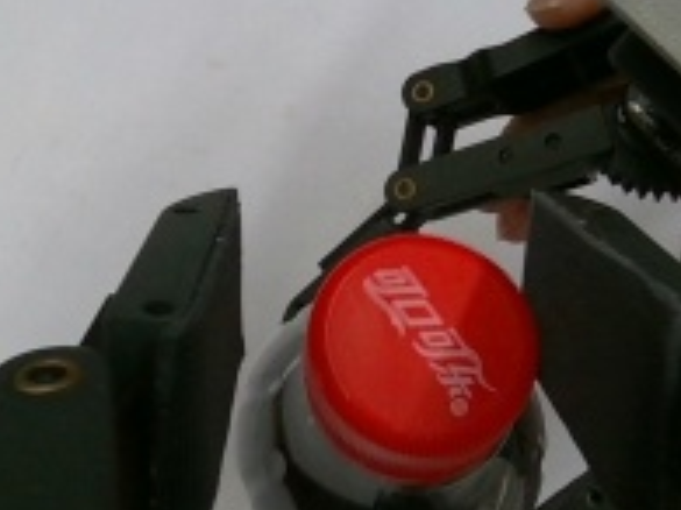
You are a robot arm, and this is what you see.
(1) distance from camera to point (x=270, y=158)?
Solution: Approximately 328 millimeters.
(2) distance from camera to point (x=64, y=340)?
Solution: Approximately 283 millimeters.
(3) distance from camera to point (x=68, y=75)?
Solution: Approximately 330 millimeters.
